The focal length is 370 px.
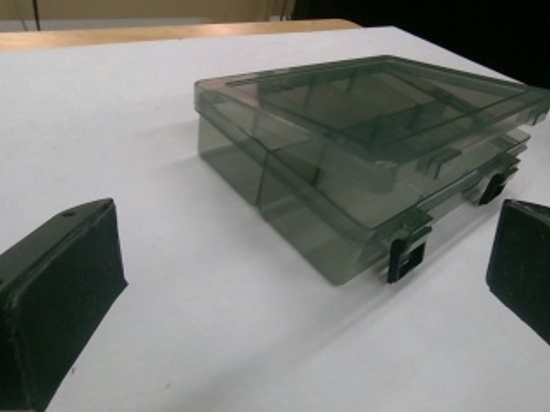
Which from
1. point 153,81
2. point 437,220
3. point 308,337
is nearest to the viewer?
point 308,337

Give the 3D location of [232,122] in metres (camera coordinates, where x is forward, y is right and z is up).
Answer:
(0.201, -0.023, 0.045)

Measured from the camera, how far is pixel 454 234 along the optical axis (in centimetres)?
23.4

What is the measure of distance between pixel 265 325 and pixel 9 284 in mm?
118

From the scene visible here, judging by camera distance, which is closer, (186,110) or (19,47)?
(186,110)

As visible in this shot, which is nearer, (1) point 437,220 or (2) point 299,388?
(2) point 299,388

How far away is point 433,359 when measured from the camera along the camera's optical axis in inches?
6.45

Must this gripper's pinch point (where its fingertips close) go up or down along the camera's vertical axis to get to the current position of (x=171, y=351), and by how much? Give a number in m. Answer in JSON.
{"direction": "down", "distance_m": 0.050}

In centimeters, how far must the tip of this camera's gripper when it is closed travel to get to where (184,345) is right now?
7.2

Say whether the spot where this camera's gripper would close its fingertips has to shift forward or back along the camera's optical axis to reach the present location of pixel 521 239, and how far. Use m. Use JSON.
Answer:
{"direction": "back", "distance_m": 0.028}

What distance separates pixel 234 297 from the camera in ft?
0.543

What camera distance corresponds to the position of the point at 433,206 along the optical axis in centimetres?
18.9

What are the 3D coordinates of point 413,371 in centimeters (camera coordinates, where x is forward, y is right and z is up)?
(15.7, 5.8, -6.9)

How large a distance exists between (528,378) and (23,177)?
0.265 m

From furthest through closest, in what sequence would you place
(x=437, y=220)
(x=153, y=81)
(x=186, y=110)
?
1. (x=153, y=81)
2. (x=186, y=110)
3. (x=437, y=220)

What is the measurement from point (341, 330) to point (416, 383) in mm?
36

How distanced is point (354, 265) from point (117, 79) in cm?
24.3

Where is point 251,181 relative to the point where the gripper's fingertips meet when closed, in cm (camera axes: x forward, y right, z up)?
(9.1, -2.0, 2.0)

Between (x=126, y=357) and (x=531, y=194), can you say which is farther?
(x=531, y=194)

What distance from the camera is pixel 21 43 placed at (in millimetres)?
360

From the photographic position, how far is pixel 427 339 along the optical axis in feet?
0.562

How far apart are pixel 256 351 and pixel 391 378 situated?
2.19 inches

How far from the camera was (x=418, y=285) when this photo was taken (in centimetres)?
19.5

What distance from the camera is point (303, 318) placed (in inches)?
6.49

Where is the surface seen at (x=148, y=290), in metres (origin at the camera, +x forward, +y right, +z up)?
(0.159, -0.055, -0.037)

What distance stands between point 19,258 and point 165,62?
0.317 meters

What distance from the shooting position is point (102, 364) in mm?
133
